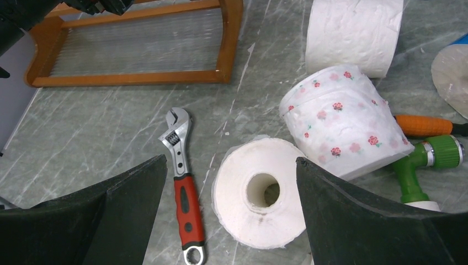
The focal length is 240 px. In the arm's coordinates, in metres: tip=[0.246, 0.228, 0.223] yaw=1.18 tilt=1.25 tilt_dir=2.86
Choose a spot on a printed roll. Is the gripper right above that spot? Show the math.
Printed roll: pixel (345, 130)
Spot straight below the gripper: (273, 189)
Offset right in the picture ≈ 0.082 m
Offset up in the picture ≈ 0.052 m
Picture right, in the arm's axes = (cos(yaw), sin(yaw)) = (cos(1.18), sin(1.18)) = (0.381, 0.925)
Picture up, in the arm's axes = (-sin(yaw), cos(yaw)) = (-0.925, 0.381)
Move = offset right × picture right + offset up × picture up = 0.082 × (0.381, 0.925) + 0.052 × (-0.925, 0.381) = (-0.017, 0.096) m
Goal = tip + move = (0.246, 0.228) + (-0.017, 0.096) = (0.229, 0.324) m
Distance to move = √((-0.017)² + 0.096²) = 0.097 m
Lined up (within 0.02 m)? 0.097 ≥ 0.02, so no
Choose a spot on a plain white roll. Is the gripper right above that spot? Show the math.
Plain white roll: pixel (353, 30)
Spot straight below the gripper: (273, 189)
Offset right in the picture ≈ 0.110 m
Offset up in the picture ≈ 0.178 m
Picture right, in the arm's axes = (cos(yaw), sin(yaw)) = (cos(1.18), sin(1.18)) = (0.381, 0.925)
Picture up, in the arm's axes = (-sin(yaw), cos(yaw)) = (-0.925, 0.381)
Move = offset right × picture right + offset up × picture up = 0.110 × (0.381, 0.925) + 0.178 × (-0.925, 0.381) = (-0.123, 0.170) m
Goal = tip + move = (0.246, 0.228) + (-0.123, 0.170) = (0.123, 0.398) m
Distance to move = √((-0.123)² + 0.170²) = 0.210 m
Lined up (within 0.02 m)? 0.210 ≥ 0.02, so no
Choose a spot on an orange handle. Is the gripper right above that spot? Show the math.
Orange handle: pixel (423, 126)
Spot straight below the gripper: (273, 189)
Offset right in the picture ≈ 0.181 m
Offset up in the picture ≈ 0.075 m
Picture right, in the arm's axes = (cos(yaw), sin(yaw)) = (cos(1.18), sin(1.18)) = (0.381, 0.925)
Picture up, in the arm's axes = (-sin(yaw), cos(yaw)) = (-0.925, 0.381)
Move = offset right × picture right + offset up × picture up = 0.181 × (0.381, 0.925) + 0.075 × (-0.925, 0.381) = (0.000, 0.196) m
Goal = tip + move = (0.246, 0.228) + (0.000, 0.196) = (0.246, 0.424) m
Distance to move = √(0.000² + 0.196²) = 0.196 m
Lined up (within 0.02 m)? 0.196 ≥ 0.02, so no
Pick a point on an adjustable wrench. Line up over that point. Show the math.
Adjustable wrench: pixel (173, 138)
Spot straight below the gripper: (273, 189)
Offset right in the picture ≈ -0.176 m
Offset up in the picture ≈ 0.097 m
Picture right, in the arm's axes = (cos(yaw), sin(yaw)) = (cos(1.18), sin(1.18)) = (0.381, 0.925)
Picture up, in the arm's axes = (-sin(yaw), cos(yaw)) = (-0.925, 0.381)
Move = offset right × picture right + offset up × picture up = -0.176 × (0.381, 0.925) + 0.097 × (-0.925, 0.381) = (-0.157, -0.126) m
Goal = tip + move = (0.246, 0.228) + (-0.157, -0.126) = (0.089, 0.102) m
Distance to move = √((-0.157)² + (-0.126)²) = 0.201 m
Lined up before the move (within 0.02 m)? 0.201 ≥ 0.02, so no
